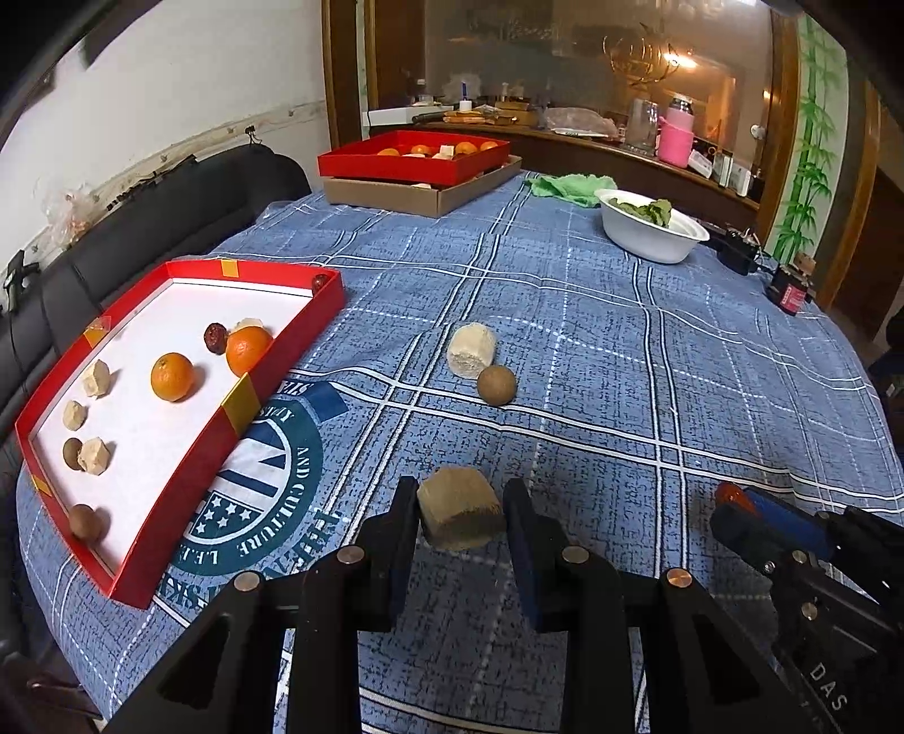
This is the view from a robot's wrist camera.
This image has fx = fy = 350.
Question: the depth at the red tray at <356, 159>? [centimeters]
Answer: 38.5

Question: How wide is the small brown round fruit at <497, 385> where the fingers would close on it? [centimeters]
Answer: 2.1

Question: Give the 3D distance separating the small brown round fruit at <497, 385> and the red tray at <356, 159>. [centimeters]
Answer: 42.0

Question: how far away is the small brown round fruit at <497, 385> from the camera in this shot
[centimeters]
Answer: 17.7

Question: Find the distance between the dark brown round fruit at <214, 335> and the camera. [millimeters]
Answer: 202

